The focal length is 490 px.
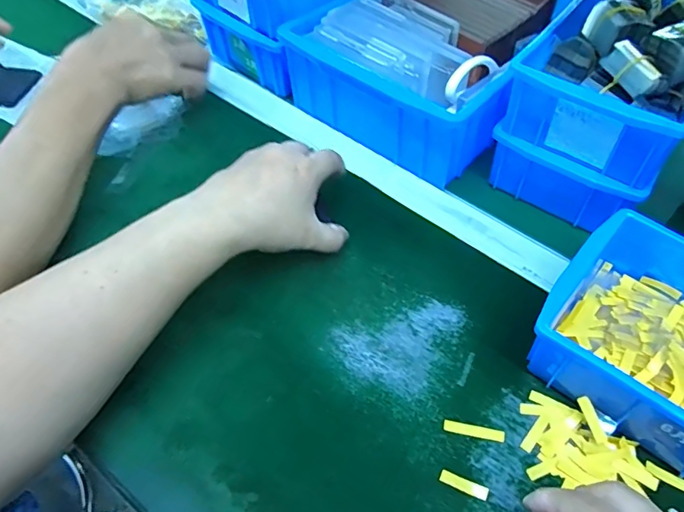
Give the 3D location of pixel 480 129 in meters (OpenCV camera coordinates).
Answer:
(0.124, -0.112, 0.437)

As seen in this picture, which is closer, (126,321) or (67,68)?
(126,321)

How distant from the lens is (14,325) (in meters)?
0.270

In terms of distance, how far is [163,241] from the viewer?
30.3cm

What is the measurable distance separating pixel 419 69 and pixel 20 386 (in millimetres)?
383

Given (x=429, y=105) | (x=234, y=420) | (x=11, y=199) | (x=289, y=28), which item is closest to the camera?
(x=234, y=420)

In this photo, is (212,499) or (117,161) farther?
(117,161)

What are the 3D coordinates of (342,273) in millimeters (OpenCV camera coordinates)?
(1, 15, 396)

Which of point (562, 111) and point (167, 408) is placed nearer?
point (167, 408)

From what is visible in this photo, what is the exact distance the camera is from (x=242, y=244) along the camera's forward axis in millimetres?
332

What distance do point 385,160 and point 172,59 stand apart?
8.31 inches

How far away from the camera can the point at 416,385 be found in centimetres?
33.4

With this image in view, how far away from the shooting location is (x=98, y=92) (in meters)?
0.434

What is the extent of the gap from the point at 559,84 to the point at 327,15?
9.57 inches

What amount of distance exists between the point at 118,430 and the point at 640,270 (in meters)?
0.382

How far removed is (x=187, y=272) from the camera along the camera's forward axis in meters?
0.315

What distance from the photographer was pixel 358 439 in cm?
31.0

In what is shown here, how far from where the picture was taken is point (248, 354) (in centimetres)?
35.0

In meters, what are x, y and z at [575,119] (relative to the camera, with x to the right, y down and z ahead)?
(0.175, -0.102, 0.359)

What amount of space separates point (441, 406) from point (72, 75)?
1.264 feet

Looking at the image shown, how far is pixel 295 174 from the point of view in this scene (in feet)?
1.172

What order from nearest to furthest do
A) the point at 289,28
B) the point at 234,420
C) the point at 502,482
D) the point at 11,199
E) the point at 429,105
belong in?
the point at 502,482, the point at 234,420, the point at 11,199, the point at 429,105, the point at 289,28

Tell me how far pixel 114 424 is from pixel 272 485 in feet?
0.342
